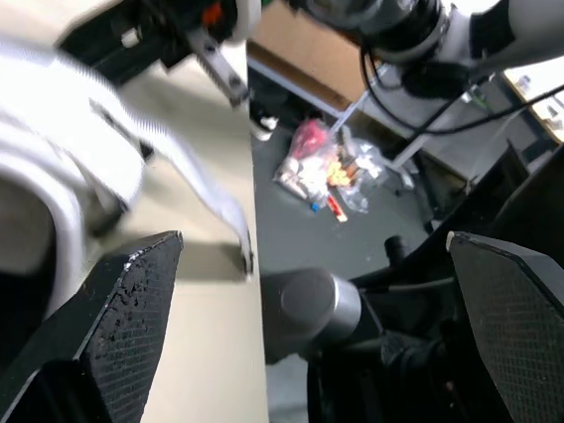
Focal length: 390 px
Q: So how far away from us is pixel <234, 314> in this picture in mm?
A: 203
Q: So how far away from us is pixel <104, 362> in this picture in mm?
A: 62
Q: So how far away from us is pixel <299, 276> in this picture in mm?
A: 431
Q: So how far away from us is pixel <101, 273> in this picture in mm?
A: 71
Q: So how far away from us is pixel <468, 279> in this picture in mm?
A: 99
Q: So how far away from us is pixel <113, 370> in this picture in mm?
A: 65
